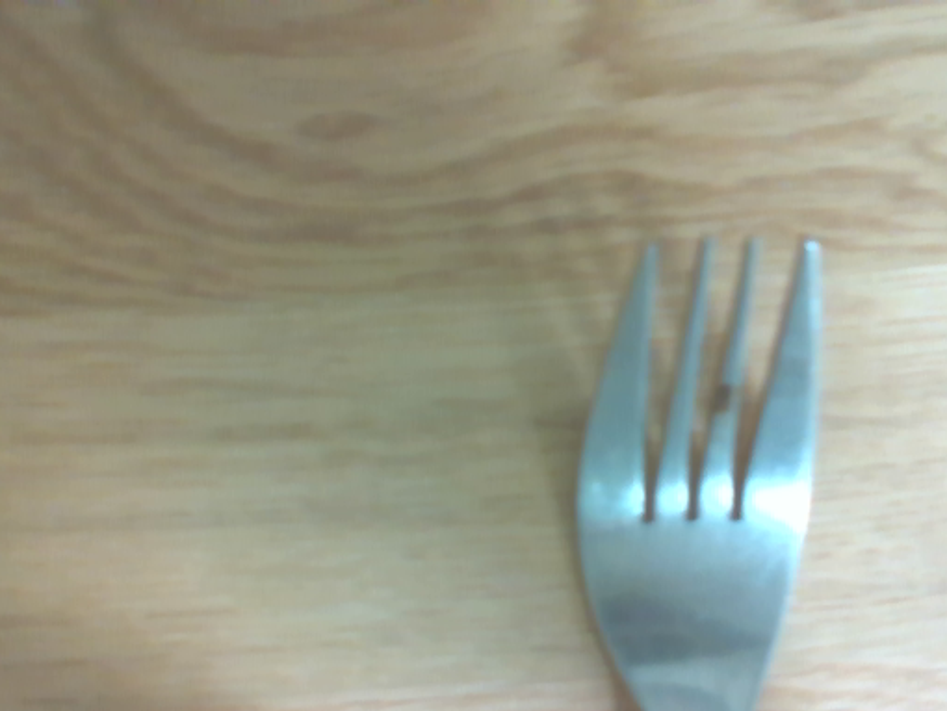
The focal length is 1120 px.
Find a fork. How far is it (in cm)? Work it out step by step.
Location: (689, 555)
Edge pixels: (582, 552), (795, 568)
Span in pixels = sqrt((795 - 582)^2 + (568 - 552)^2) = 214 px
Real span ≈ 2.6 cm
Depth = focal length * real span / span in pixels = 1120 * 2.6 / 214 = 13.6 cm
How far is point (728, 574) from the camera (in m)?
0.14
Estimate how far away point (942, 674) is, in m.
0.14
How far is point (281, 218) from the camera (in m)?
0.14
